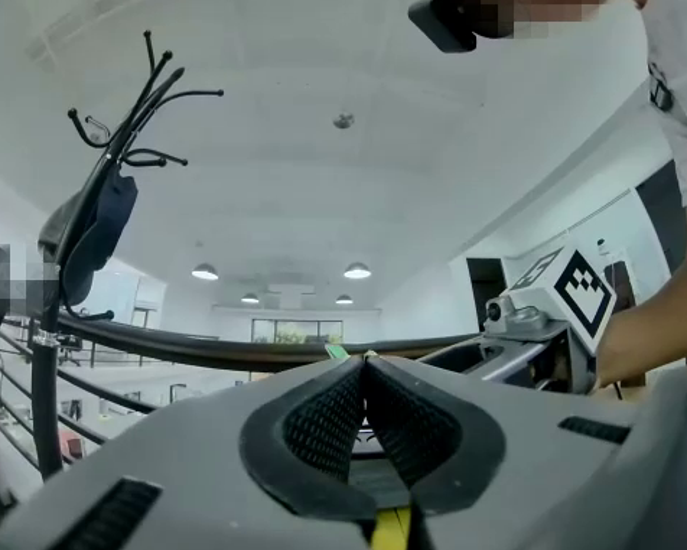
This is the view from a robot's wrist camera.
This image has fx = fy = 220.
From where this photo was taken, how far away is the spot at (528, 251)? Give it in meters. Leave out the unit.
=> 3.918
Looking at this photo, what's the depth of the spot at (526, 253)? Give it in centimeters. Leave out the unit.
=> 400.6
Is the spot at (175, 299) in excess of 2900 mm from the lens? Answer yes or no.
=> yes
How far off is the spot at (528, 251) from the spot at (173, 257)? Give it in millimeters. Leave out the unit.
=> 9084
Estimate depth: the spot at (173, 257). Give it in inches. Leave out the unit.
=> 212.6
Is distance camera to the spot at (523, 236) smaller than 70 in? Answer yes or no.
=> no
